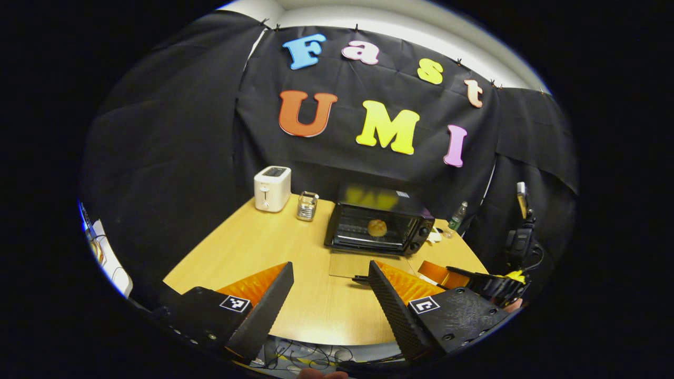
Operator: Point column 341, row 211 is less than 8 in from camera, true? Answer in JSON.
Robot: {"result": false}
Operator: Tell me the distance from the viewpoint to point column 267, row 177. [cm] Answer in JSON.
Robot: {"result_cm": 58.2}
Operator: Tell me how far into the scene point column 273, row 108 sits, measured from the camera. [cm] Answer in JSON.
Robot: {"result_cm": 71.5}
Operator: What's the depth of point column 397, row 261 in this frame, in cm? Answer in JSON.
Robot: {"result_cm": 46.7}
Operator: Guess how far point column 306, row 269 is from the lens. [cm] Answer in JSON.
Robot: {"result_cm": 39.7}
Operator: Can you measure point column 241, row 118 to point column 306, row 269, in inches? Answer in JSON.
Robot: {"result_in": 32.2}
